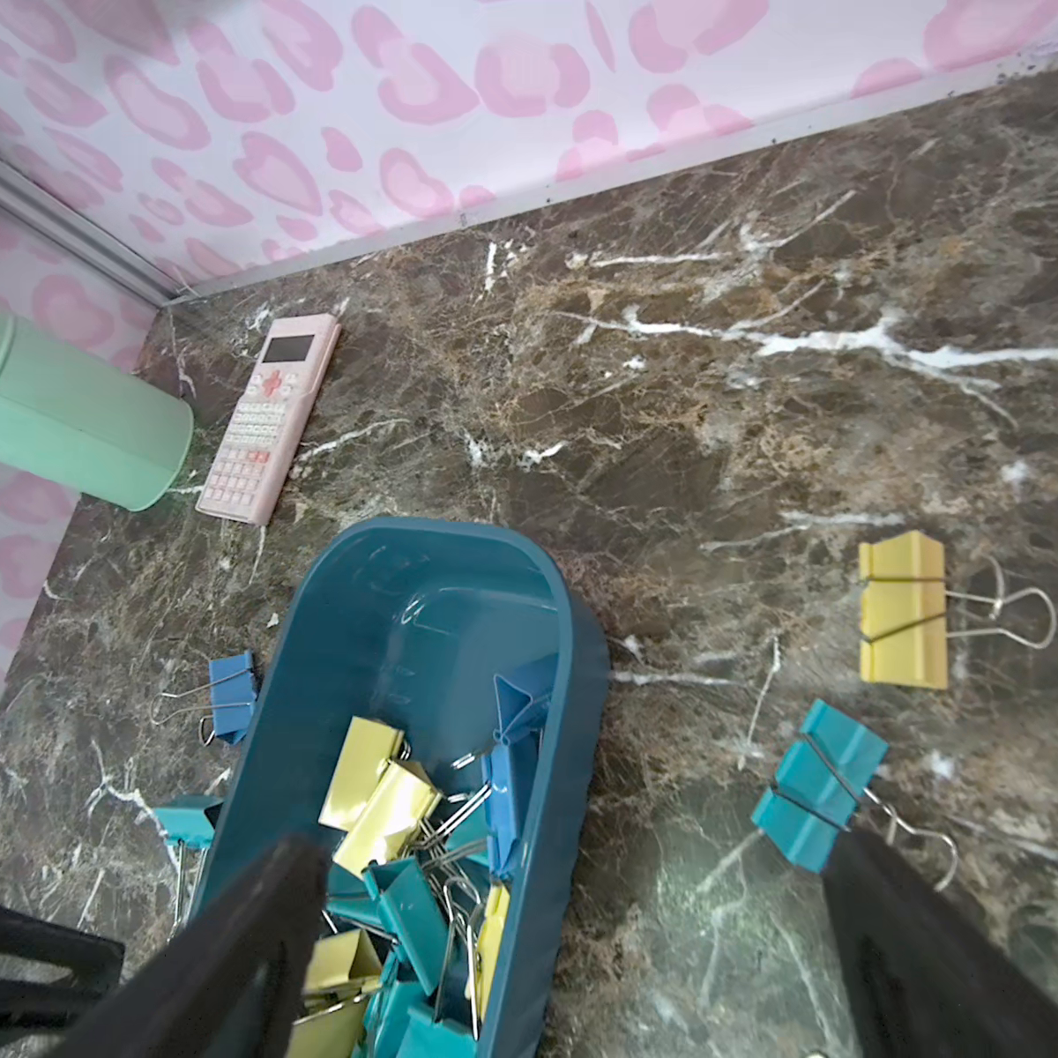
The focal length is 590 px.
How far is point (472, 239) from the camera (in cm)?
43.2
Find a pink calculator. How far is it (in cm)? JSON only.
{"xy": [264, 431], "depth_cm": 45.3}
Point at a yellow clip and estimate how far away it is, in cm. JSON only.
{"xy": [369, 743], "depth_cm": 30.7}
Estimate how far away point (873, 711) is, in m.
0.224
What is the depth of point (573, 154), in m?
0.414
